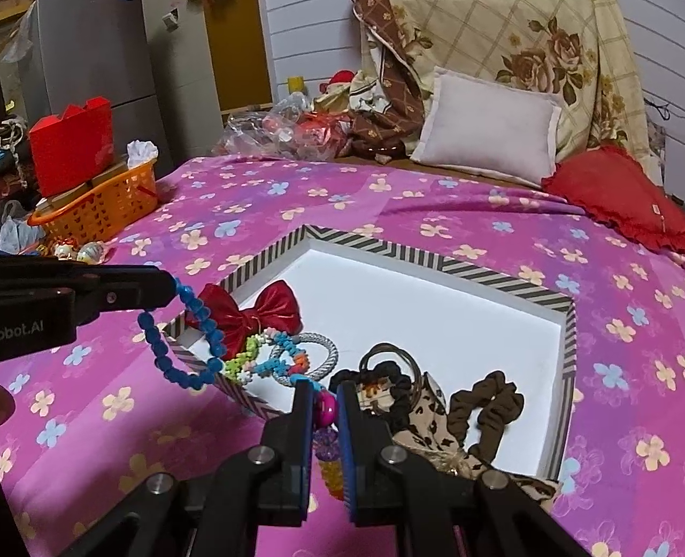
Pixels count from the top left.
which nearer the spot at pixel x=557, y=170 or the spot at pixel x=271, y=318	The spot at pixel x=271, y=318.
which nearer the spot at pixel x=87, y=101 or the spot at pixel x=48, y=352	The spot at pixel x=48, y=352.
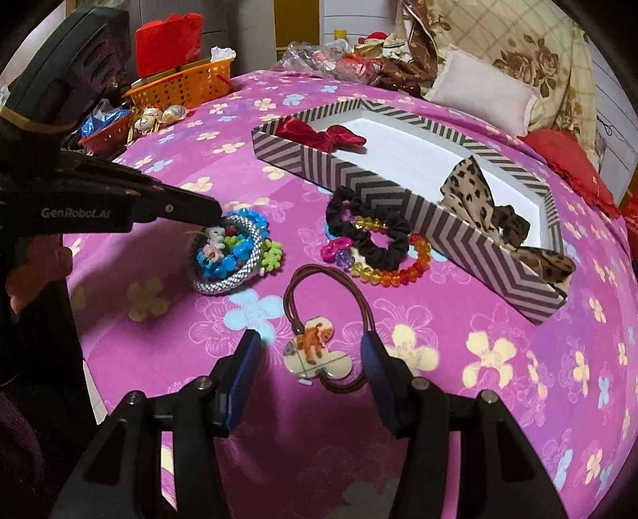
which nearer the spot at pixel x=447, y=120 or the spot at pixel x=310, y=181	The spot at pixel x=310, y=181.
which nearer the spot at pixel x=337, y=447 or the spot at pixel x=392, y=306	The spot at pixel x=337, y=447.
